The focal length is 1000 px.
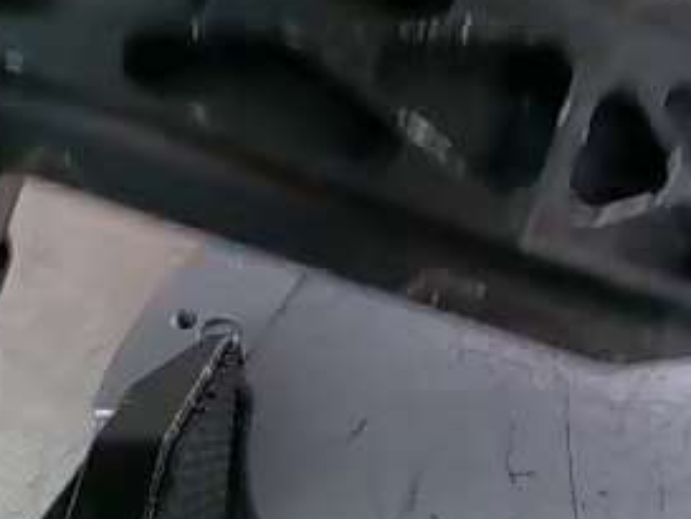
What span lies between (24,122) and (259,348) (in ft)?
0.159

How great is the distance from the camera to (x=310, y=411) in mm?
101

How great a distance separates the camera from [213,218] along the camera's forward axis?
0.209 ft

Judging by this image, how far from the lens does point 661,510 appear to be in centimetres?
9.1

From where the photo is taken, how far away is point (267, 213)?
2.45 inches

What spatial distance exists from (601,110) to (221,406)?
50mm

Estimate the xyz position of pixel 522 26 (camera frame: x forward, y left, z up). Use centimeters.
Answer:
(5.9, -1.1, 1.4)

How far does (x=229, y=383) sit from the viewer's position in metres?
0.100

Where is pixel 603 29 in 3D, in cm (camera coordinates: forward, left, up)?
(6.0, -1.6, 1.4)

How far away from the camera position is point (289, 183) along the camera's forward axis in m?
0.061

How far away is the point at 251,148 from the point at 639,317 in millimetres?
28

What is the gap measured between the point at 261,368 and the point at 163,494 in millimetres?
29

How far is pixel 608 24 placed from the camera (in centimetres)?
6.0

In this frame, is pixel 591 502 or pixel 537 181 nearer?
pixel 537 181

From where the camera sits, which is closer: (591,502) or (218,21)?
(218,21)

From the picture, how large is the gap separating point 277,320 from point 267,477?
1.8 cm

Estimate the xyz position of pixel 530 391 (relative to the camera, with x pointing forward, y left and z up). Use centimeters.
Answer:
(9.9, -1.8, -1.3)

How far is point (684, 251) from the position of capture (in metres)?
0.066

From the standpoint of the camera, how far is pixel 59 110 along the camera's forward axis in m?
0.061
